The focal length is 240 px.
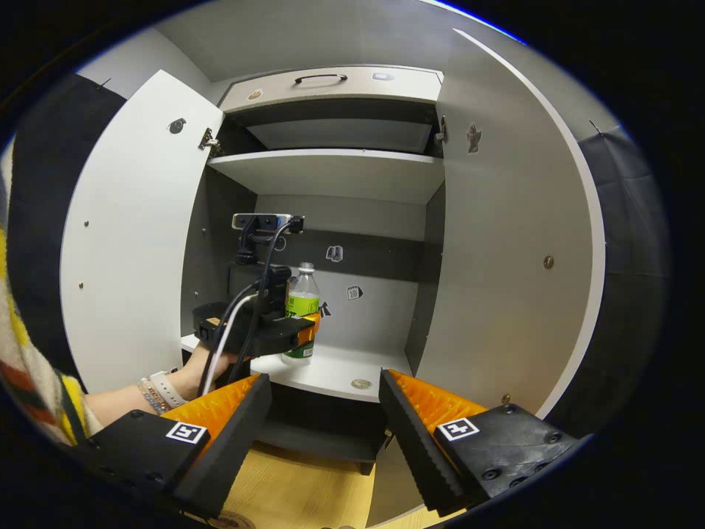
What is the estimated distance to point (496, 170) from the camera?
172 millimetres

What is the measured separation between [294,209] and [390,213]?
244mm

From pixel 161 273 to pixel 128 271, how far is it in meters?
0.08

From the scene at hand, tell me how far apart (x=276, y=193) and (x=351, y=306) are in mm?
394

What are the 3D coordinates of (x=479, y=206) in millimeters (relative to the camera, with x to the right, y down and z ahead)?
(139, -70, 221)

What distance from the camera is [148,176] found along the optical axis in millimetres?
253

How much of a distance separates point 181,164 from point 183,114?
12.5cm

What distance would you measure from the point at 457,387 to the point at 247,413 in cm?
19.2

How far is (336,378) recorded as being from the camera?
0.36 meters

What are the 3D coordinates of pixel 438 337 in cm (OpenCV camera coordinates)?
(12.1, 11.1, 29.4)

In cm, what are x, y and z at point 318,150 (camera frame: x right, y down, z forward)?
(-5.5, -23.4, 37.7)

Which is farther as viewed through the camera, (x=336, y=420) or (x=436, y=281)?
(x=336, y=420)

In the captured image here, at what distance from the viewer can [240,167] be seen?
0.43 m

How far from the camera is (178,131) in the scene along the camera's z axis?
27.8 cm

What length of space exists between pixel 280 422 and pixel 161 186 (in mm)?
634

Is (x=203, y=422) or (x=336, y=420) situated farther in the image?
(x=336, y=420)

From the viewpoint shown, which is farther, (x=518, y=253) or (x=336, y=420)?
(x=336, y=420)

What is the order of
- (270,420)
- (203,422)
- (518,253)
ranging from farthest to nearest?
(270,420) → (518,253) → (203,422)

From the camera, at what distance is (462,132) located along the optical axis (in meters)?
0.25

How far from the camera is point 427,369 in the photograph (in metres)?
0.30

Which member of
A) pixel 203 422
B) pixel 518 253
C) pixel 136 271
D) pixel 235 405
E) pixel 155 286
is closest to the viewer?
pixel 203 422

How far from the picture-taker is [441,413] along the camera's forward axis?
83mm

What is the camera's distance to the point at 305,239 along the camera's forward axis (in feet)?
1.88
